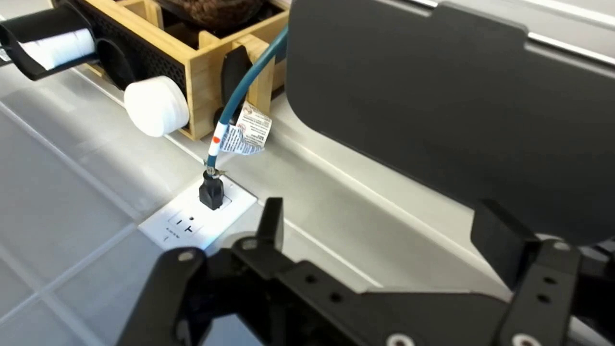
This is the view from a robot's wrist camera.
Along the camera's viewing axis, pixel (x=306, y=240) is 395 mm out.
The camera is separated from pixel (x=13, y=240) by 340 mm.
The camera sees pixel (x=541, y=28) at a depth of 194 mm.
Pixel (x=233, y=150) is at a depth of 349 mm.
The camera's distance to pixel (x=178, y=46) comes out to 367 mm.
Pixel (x=447, y=253) lies at roughly 420 mm from the camera.
In this image, the depth of pixel (x=227, y=216) is roughly 394 mm.
The segment joining pixel (x=227, y=216) and pixel (x=306, y=240) has a length of 93 mm.
